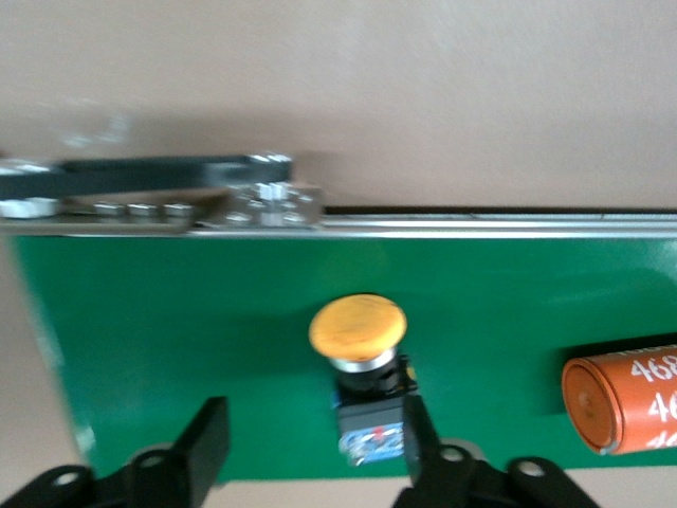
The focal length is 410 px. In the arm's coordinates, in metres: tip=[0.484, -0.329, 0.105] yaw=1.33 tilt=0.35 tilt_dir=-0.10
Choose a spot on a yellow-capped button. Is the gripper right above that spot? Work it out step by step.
Yellow-capped button: pixel (360, 328)
Going straight down, the gripper lands at: (316, 352)
Error right in the picture ≈ 0.021 m
Error up in the picture ≈ 0.020 m
Picture right, in the arm's axes = (cos(yaw), sin(yaw)) = (cos(1.33), sin(1.33)) = (0.238, 0.971)
Picture up, in the arm's axes = (-sin(yaw), cos(yaw)) = (-0.971, 0.238)
Move = error right × picture right + error up × picture up = 0.021 × (0.238, 0.971) + 0.020 × (-0.971, 0.238) = (-0.014, 0.025) m
Goal = tip + move = (0.484, -0.329) + (-0.014, 0.025) = (0.470, -0.304) m
Length of the move = √((-0.014)² + 0.025²) = 0.029 m
Lined up (within 0.02 m)? 0.029 ≥ 0.02, so no
